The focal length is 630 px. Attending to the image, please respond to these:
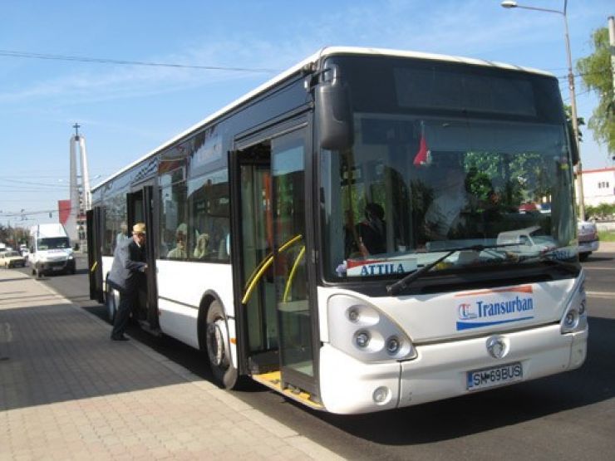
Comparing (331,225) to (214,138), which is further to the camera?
(214,138)

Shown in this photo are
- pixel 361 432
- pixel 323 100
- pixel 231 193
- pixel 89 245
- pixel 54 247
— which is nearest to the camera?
pixel 323 100

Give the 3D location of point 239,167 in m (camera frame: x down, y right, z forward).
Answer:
(-0.61, -0.65, 6.12)

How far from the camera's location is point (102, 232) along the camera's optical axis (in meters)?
13.4

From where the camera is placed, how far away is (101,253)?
44.3 feet

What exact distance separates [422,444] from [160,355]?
4.65m

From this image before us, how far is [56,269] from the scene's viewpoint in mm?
34875

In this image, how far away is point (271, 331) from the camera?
20.0 ft

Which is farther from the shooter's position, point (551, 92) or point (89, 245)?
point (89, 245)

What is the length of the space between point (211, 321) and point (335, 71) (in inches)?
138

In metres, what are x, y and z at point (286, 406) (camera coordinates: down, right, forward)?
(1.68, -0.20, 6.07)

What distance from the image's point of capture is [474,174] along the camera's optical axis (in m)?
4.88

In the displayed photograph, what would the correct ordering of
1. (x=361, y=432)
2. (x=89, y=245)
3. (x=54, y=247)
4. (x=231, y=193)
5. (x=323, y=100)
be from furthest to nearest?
(x=54, y=247) > (x=89, y=245) > (x=231, y=193) > (x=361, y=432) > (x=323, y=100)

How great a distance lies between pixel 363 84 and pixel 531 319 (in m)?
2.20

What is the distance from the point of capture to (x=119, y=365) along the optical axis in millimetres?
7969

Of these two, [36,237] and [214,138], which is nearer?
[214,138]

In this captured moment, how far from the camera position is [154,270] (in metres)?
9.19

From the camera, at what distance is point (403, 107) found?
4.66 m

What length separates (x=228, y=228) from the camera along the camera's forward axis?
6352 mm

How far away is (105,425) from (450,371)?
2.95m

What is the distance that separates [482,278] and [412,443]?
1358 mm

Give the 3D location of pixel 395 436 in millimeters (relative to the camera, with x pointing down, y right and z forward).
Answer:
(1622, 690, 4992)

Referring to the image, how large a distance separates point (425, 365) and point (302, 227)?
4.60ft
